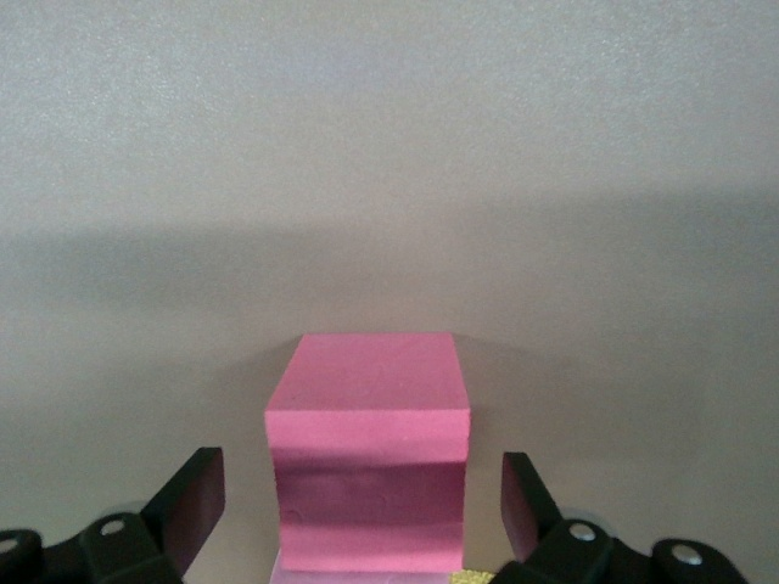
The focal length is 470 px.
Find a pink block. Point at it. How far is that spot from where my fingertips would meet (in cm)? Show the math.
Where the fingertips would meet: at (363, 475), depth ≈ 16.4 cm
Pink block: at (369, 413), depth ≈ 13.2 cm
Ahead = object depth - fingertip depth = 13.2 - 16.4 = -3.2 cm
Right of the fingertips ≈ 0.4 cm
Down from the fingertips ≈ -3.0 cm
Total distance = √(ahead² + right² + down²) = √((-3.2)² + 0.4² + (-3.0)²) = 4.4 cm
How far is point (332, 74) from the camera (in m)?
0.160
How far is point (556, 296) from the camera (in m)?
0.181
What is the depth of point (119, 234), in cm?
17.9
